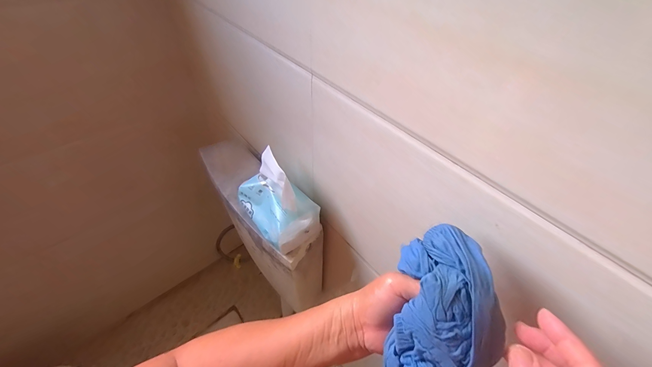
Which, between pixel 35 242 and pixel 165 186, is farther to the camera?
pixel 165 186

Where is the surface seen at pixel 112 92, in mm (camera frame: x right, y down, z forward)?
(-613, -262, 820)

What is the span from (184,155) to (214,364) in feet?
3.212

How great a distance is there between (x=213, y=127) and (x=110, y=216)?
495 millimetres

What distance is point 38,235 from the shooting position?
0.889 m

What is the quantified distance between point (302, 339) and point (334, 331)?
3.3cm

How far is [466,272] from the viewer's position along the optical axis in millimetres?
224

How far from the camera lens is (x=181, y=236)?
1307mm

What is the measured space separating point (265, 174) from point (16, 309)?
1.112m

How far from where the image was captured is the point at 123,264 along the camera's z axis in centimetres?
118.2

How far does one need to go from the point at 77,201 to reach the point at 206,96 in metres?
0.543

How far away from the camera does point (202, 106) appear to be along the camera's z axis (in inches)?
38.40

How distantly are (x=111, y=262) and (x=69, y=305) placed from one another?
0.197 metres

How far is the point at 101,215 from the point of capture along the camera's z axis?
1029 millimetres

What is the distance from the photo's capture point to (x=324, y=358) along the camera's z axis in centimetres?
27.9

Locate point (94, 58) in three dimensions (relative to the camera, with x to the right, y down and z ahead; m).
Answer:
(-0.617, -0.332, 0.760)

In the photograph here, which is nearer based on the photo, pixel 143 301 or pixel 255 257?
pixel 255 257

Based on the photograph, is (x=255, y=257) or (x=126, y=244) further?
(x=126, y=244)

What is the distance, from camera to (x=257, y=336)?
11.43 inches

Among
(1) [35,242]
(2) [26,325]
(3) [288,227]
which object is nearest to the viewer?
(3) [288,227]

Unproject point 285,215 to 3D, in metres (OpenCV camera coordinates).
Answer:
(-0.067, 0.053, 0.470)

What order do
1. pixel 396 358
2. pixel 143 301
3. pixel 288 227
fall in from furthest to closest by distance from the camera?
1. pixel 143 301
2. pixel 288 227
3. pixel 396 358

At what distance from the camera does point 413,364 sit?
239mm
